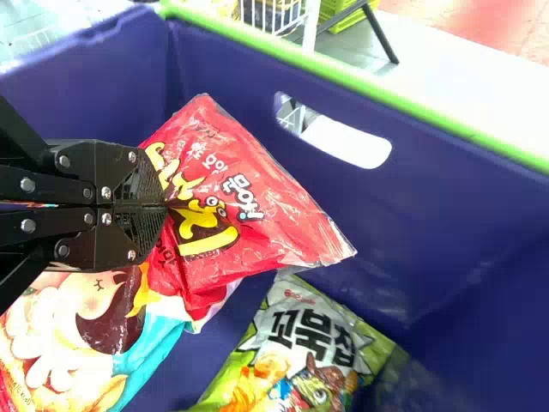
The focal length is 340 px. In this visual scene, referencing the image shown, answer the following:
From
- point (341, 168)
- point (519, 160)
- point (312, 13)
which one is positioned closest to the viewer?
point (519, 160)

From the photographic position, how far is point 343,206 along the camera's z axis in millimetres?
319

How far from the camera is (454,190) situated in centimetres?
24.5

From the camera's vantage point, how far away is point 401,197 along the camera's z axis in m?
0.275

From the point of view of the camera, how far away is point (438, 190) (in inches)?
9.92

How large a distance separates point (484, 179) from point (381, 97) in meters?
0.090

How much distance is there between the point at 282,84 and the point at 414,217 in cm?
15.4

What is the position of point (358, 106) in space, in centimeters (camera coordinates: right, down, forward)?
(5.9, -7.2, 24.8)

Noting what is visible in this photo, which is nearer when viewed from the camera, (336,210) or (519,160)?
(519,160)

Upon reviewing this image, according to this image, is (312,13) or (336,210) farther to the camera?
(312,13)

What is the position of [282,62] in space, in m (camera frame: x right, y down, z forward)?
(0.003, -0.111, 0.264)

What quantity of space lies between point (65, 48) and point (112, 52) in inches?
1.46

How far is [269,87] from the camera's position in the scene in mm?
284

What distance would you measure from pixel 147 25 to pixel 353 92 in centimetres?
18.2

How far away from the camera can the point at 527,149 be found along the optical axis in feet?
0.682

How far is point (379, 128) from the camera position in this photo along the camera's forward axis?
0.249 metres

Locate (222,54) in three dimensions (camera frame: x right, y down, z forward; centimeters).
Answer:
(-4.8, -13.0, 29.2)

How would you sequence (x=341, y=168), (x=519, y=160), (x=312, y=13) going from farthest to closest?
(x=312, y=13) → (x=341, y=168) → (x=519, y=160)

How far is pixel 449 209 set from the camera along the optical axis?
0.256 metres

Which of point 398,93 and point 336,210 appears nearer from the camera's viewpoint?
point 398,93

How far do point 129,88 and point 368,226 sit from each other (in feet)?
0.815

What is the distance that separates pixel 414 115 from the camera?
0.232m

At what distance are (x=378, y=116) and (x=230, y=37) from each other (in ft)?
0.459
